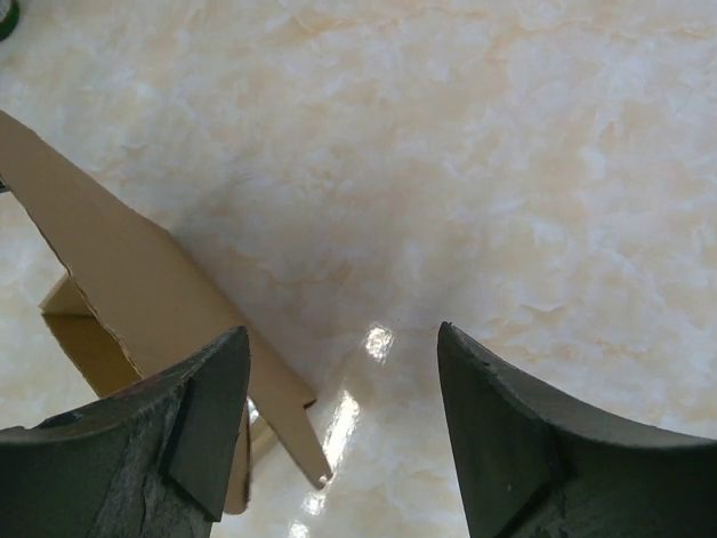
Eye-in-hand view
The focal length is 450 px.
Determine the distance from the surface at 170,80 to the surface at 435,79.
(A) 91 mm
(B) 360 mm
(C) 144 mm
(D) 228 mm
D
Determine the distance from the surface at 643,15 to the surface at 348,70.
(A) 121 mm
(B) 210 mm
B
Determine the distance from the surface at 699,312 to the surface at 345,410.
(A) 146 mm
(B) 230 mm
B
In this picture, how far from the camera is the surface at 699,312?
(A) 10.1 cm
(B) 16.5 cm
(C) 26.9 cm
C
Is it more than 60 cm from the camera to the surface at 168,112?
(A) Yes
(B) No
B
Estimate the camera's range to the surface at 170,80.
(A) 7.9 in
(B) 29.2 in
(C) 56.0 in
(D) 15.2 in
D
